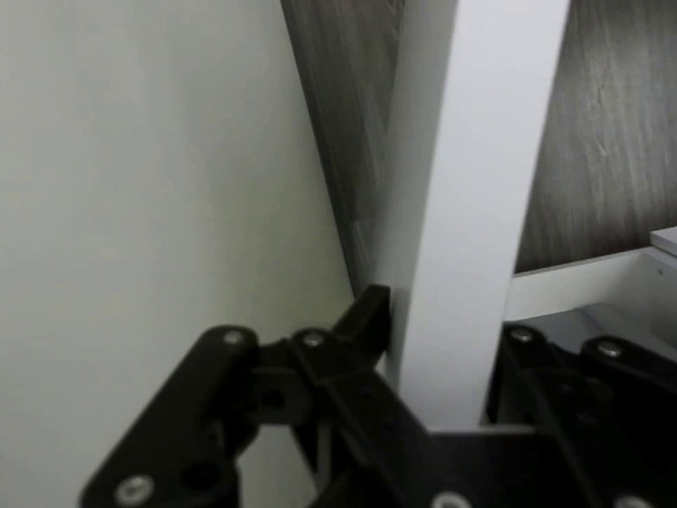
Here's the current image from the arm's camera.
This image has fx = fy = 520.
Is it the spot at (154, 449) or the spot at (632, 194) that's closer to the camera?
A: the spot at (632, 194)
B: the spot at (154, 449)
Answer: B
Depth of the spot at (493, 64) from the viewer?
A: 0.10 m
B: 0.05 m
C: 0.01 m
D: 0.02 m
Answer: A
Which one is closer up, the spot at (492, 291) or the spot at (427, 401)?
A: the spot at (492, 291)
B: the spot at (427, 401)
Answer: B
